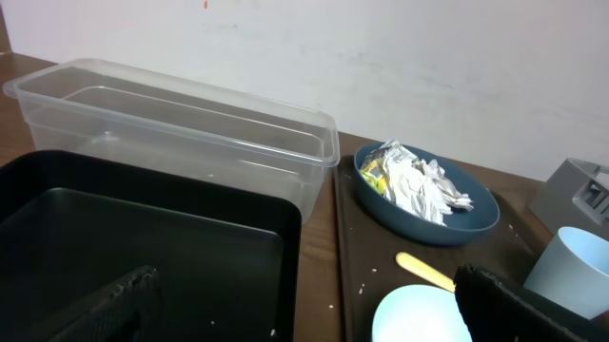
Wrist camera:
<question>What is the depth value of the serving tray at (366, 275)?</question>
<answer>32cm</answer>
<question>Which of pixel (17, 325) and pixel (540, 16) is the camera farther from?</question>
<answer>pixel (540, 16)</answer>
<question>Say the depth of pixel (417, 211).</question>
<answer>40cm</answer>
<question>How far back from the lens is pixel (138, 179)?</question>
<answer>32cm</answer>
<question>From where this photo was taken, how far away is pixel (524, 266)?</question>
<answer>39cm</answer>
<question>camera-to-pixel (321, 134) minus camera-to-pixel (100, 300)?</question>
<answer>34cm</answer>
